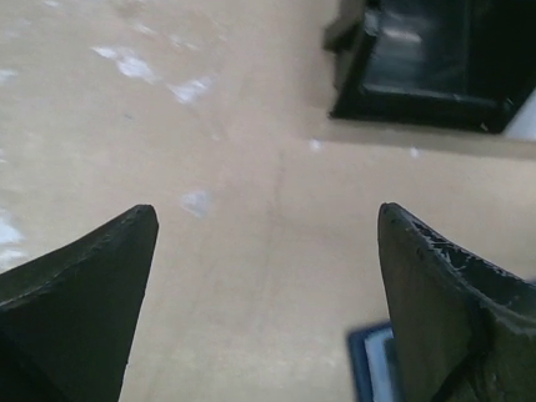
[request] Left or right of the claw is the holder at (367, 378)?
[reply] right
[request] Tell me the along-axis distance from the gripper's tips to the holder at (367, 378). Measure in centimetres. Just the number.
[reply] 1.2
